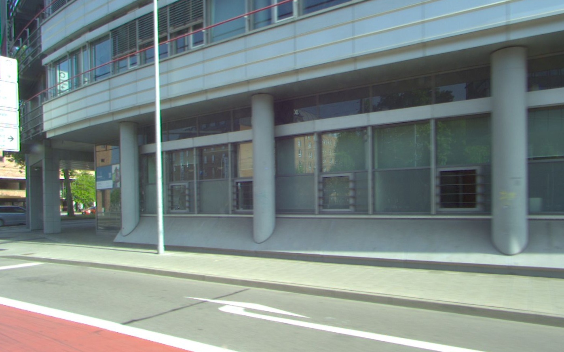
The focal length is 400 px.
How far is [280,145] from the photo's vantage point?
11.9 metres

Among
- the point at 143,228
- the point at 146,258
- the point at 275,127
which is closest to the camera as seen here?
the point at 146,258

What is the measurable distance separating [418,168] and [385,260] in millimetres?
2315

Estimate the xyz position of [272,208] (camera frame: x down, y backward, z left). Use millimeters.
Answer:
(866, -10917, 258)

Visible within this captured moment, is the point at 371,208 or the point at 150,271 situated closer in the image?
the point at 150,271

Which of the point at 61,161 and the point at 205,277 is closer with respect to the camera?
the point at 205,277

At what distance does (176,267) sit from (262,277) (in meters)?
2.49

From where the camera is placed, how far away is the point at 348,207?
34.9 feet

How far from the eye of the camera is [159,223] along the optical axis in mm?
13762

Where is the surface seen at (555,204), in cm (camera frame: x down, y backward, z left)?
(57, -811, -561)

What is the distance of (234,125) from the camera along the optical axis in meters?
12.6

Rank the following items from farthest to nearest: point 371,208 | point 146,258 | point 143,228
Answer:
point 143,228 > point 146,258 > point 371,208

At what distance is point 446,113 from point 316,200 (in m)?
3.76

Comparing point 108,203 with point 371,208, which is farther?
point 108,203

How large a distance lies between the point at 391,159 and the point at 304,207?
8.87ft

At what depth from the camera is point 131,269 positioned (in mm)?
9544

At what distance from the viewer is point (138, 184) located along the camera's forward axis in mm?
14431

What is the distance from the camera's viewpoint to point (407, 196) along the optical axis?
9.59 meters

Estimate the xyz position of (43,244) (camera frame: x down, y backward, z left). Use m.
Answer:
(2.57, -15.21, 9.24)

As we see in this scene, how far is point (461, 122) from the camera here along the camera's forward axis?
366 inches

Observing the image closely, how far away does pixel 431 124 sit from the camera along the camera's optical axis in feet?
30.3

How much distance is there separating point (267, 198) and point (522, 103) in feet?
20.4

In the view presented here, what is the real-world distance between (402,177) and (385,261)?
2118 millimetres
